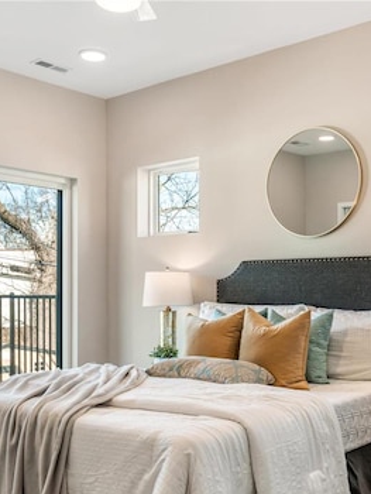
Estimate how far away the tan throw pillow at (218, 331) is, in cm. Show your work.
Edges: (187, 334), (241, 334)
Actual span ≈ 31.3 cm
Apparent span = 241 − 187 = 54 px
Focal length ≈ 630 px
Depth = focal length × actual span / apparent span = 630 × 31.3 / 54 = 365.2 cm
